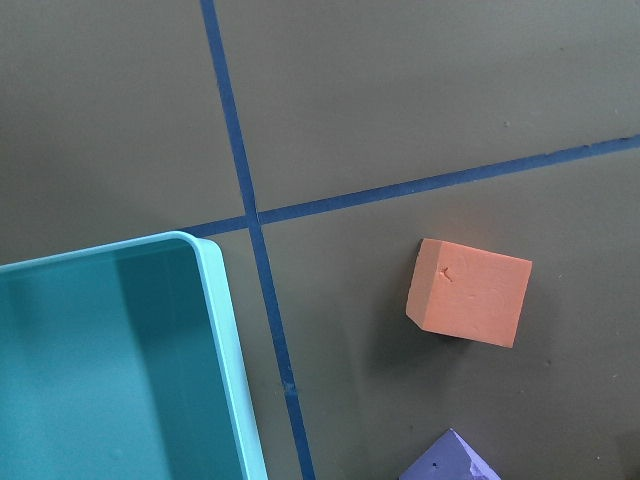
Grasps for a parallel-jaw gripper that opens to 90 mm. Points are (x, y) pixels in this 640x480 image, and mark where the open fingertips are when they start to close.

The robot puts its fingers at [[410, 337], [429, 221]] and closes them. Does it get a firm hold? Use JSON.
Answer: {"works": true}

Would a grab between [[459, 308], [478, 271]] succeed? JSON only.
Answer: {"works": false, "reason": "too_narrow"}

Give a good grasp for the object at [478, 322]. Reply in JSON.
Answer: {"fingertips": [[444, 346], [485, 231]]}

